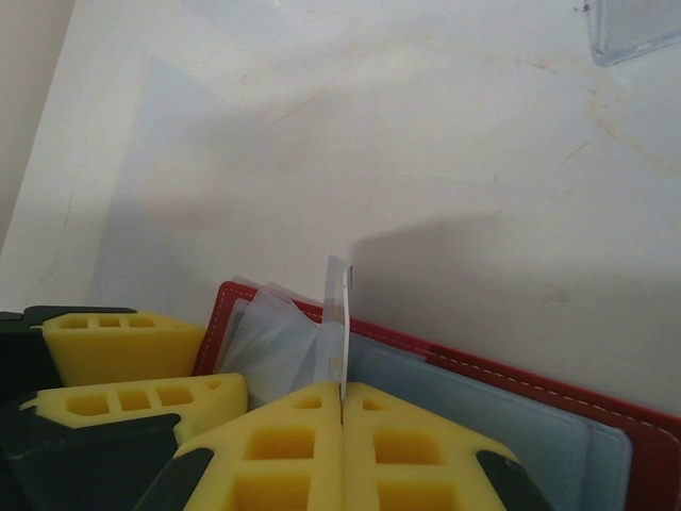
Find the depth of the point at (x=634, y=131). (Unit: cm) Its depth is about 9.7 cm.
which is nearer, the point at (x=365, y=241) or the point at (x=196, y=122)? The point at (x=365, y=241) is closer to the camera.
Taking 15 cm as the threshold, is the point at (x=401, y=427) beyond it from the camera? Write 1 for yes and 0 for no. 0
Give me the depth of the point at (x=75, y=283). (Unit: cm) About 30.8 cm from the camera.
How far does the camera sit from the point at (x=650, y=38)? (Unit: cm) The camera is 9.9 cm from the point at (x=650, y=38).
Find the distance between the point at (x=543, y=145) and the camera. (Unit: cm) That's 11.0 cm.
